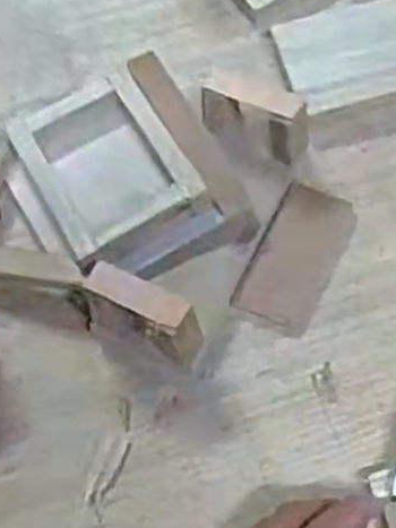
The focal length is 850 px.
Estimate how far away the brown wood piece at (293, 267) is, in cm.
51.3
